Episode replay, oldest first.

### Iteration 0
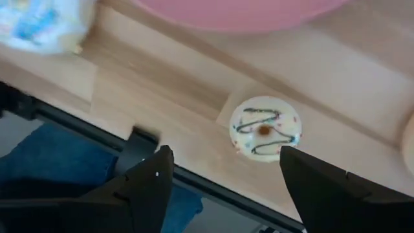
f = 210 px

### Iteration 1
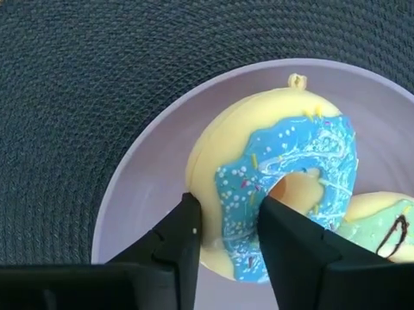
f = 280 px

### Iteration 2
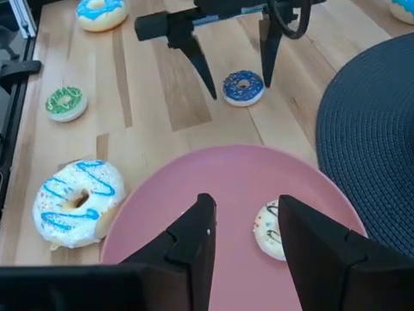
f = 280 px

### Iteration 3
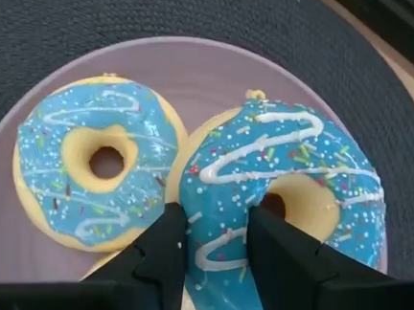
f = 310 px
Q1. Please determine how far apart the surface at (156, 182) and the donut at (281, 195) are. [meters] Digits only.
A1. 0.053

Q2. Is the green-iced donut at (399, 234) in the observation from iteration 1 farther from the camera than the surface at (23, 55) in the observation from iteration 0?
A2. nope

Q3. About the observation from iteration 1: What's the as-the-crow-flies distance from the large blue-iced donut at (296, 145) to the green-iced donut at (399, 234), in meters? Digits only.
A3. 0.084

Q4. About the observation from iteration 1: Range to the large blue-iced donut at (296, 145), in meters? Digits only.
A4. 0.096

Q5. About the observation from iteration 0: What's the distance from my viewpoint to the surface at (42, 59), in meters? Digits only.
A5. 0.157

